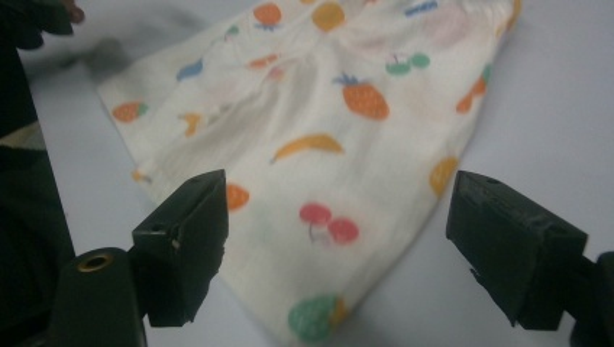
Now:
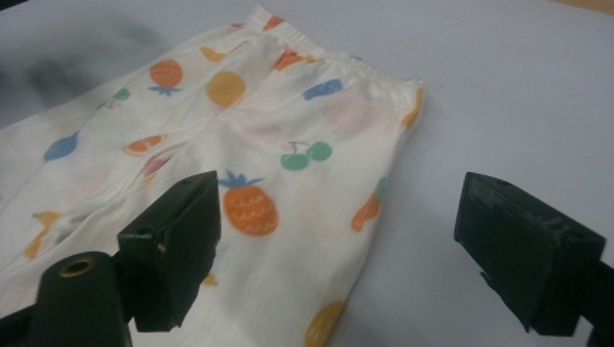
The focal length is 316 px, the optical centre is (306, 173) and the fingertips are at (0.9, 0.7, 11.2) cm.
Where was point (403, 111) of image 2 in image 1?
[498, 21]
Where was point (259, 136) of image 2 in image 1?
[364, 50]
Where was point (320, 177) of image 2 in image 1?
[422, 79]
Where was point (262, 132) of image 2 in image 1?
[367, 46]
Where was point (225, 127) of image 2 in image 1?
[335, 43]
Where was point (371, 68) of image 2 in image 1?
out of view
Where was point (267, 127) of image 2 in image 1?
[371, 42]
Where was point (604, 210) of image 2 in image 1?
out of view
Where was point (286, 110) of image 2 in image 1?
[388, 26]
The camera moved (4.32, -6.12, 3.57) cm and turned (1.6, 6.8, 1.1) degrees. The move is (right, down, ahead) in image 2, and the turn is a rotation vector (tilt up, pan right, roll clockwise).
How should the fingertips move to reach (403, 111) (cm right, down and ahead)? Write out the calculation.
In image 1: (498, 21)
Lens distortion: small
Without the rotation = (498, 21) rotated by (-1.6, -6.8, -1.1) degrees = (445, 37)
Shift in y = 37 - 111 = -74 px
Pixels from centre = 37 - 173 = -136 px
Depth = (focal length × move down - pixels from centre × move ahead) / shift = (316 × (-6.12) - (-136) × 3.57) / (-74) = (-1933.92 - (-485.52)) / (-74) = -1448.4 / (-74) = 19.6 cm
Right of the camera = (x - centre x) × depth / focal length = (403 - 306) × 19.6 / 316 = 6.0 cm
Down from the camera = (y - centre y) × depth / focal length = (111 - 173) × 19.6 / 316 = -3.8 cm
From the fingertips = (right, down, depth) - fingertips = (6.0, -3.8, 19.6) - (0.9, 0.7, 11.2) = (5.1, -4.5, 8.4) cm
Would the fingertips close on that exact spot? no
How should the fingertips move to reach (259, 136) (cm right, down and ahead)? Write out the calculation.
In image 1: (364, 50)
Lens distortion: small
Without the rotation = (364, 50) rotated by (-1.6, -6.8, -1.1) degrees = (323, 61)
Shift in y = 61 - 136 = -75 px
Pixels from centre = 61 - 173 = -112 px
Depth = (focal length × move down - pixels from centre × move ahead) / shift = (316 × (-6.12) - (-112) × 3.57) / (-75) = (-1933.92 - (-399.84)) / (-75) = -1534.08 / (-75) = 20.5 cm
Right of the camera = (x - centre x) × depth / focal length = (259 - 306) × 20.5 / 316 = -3.0 cm
Down from the camera = (y - centre y) × depth / focal length = (136 - 173) × 20.5 / 316 = -2.4 cm
From the fingertips = (right, down, depth) - fingertips = (-3.0, -2.4, 20.5) - (0.9, 0.7, 11.2) = (-3.9, -3.1, 9.3) cm
Would the fingertips close on that exact spot? no
